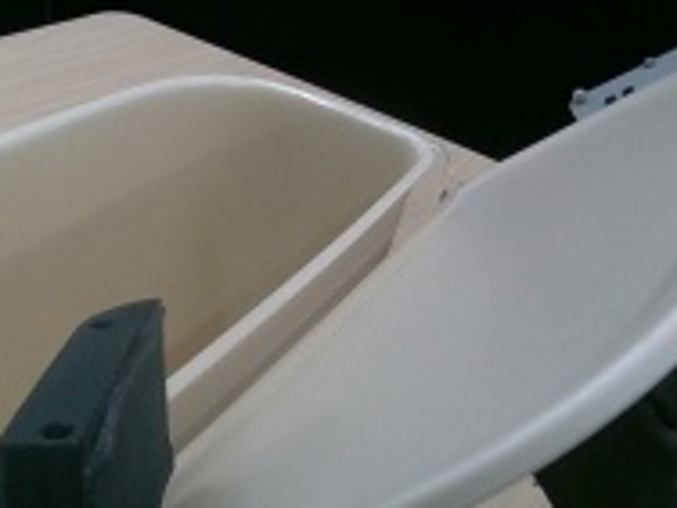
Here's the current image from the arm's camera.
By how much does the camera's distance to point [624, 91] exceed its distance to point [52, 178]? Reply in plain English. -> Along the optical axis, point [624, 91] lies beyond point [52, 178] by 5.3 in.
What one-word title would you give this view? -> Tub
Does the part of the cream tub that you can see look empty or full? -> The visible part of the tub looks empty.
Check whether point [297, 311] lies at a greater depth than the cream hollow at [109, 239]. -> No.
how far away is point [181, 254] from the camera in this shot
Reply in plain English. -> The camera depth at point [181, 254] is 9.2 in.
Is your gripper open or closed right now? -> I can't tell, because only one dark part that may be a gripper finger is in view.
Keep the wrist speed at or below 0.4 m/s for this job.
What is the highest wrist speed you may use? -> The highest wrist speed I may use is 0.4 m/s.
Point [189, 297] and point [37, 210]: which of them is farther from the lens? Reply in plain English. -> Seen from the camera, of point [189, 297] and point [37, 210] the further one is point [189, 297].
